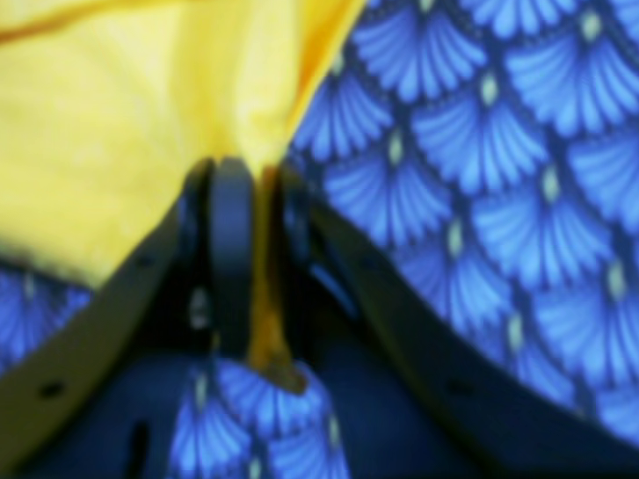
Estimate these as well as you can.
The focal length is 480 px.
Q: Is point <443, 358> nearer the camera than point <94, 190>, or is it the reverse?
A: point <443, 358>
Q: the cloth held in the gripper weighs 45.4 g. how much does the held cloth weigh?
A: 45.4 g
Q: i need the depth for the spot near <3, 83>
In centimetres, please. A rough figure will do.
A: ~12 cm
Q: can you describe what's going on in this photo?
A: dark gripper jaws are pinching a bit of yellow cloth. underneath is a blue surface with a repeating fan or scallop pattern, and the view is fairly blurry.
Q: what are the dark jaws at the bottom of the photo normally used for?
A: they're used for gripping and holding things.
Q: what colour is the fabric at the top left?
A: it's yellow.
